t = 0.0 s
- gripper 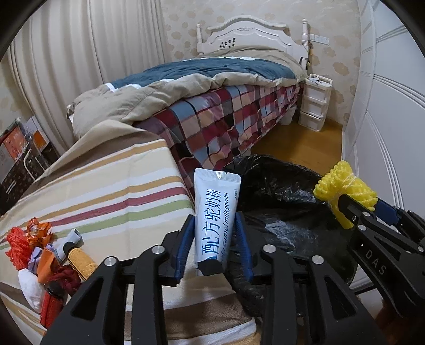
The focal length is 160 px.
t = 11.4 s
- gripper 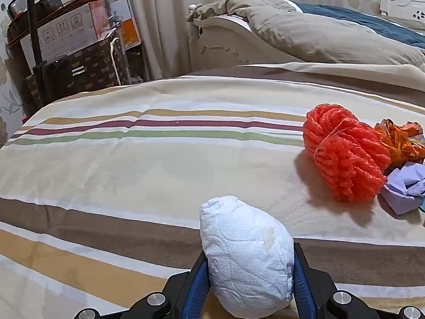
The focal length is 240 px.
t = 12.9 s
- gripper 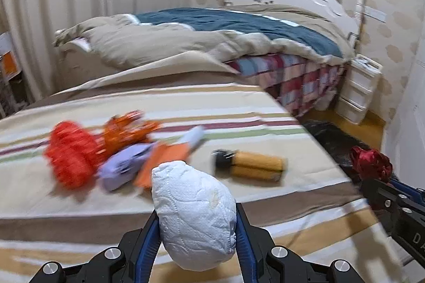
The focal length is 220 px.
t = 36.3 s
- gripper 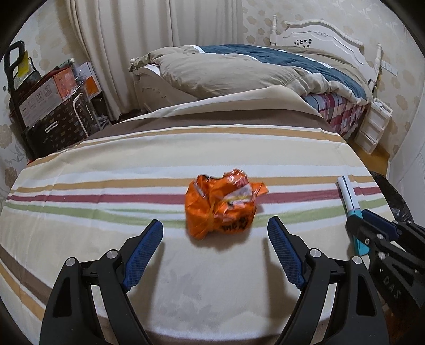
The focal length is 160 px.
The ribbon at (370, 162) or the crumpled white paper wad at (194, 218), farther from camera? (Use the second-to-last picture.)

the ribbon

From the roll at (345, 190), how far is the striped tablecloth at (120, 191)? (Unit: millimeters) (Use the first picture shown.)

roughly 254 mm

